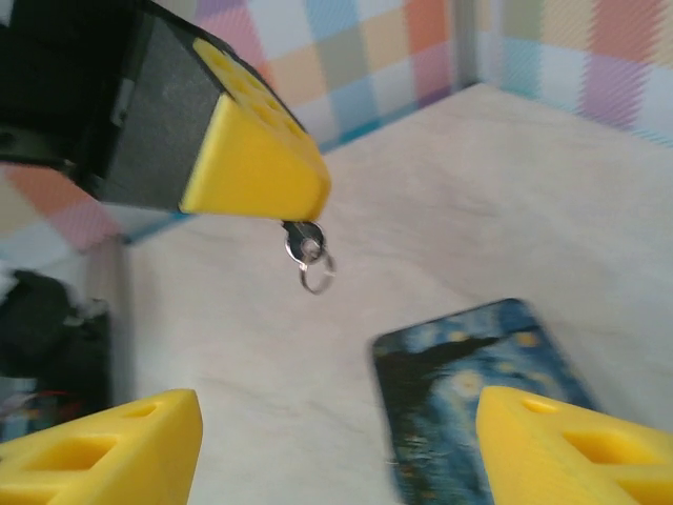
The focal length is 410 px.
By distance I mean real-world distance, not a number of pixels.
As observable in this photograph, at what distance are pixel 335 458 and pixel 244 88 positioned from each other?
310 mm

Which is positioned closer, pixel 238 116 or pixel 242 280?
pixel 238 116

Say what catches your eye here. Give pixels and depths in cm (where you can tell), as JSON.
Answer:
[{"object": "key", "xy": [306, 250], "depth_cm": 13.9}, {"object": "painted box", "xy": [474, 395]}]

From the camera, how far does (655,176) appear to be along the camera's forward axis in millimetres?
483

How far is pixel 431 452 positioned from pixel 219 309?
33.1 centimetres

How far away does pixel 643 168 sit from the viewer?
0.497 m

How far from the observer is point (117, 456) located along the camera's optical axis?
0.211 feet

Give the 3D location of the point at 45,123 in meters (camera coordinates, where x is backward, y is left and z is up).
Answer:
(-0.131, 0.091, 0.042)

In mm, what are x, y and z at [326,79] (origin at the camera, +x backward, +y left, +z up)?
(-734, 9, 311)

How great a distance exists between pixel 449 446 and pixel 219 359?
0.281m

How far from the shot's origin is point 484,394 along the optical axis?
0.294ft

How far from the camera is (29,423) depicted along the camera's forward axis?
1.414 ft

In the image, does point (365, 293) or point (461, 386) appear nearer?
point (461, 386)

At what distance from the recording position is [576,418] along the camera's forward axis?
7.3 cm

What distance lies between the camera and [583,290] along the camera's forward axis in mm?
397

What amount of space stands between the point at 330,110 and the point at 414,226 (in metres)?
0.351

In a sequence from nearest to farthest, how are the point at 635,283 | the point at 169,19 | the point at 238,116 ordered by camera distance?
the point at 238,116 < the point at 169,19 < the point at 635,283

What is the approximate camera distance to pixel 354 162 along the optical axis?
2.255 ft
